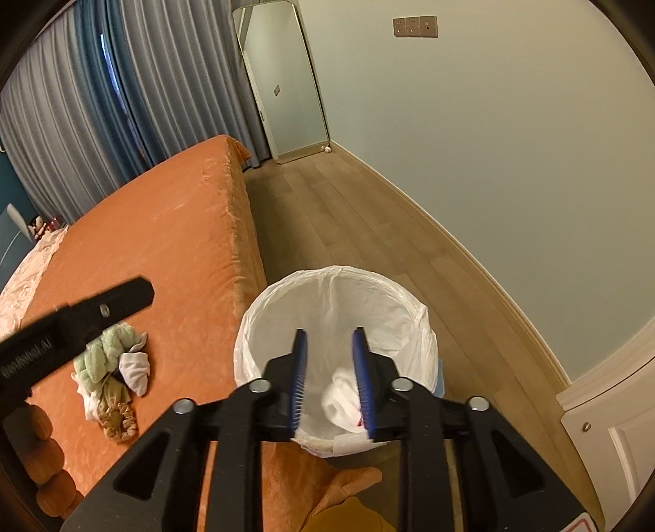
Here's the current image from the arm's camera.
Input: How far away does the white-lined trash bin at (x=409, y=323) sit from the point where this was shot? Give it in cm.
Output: 33.4
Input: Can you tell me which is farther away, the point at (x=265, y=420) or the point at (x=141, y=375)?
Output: point at (x=141, y=375)
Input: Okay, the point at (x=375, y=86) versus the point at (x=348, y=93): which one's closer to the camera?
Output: point at (x=375, y=86)
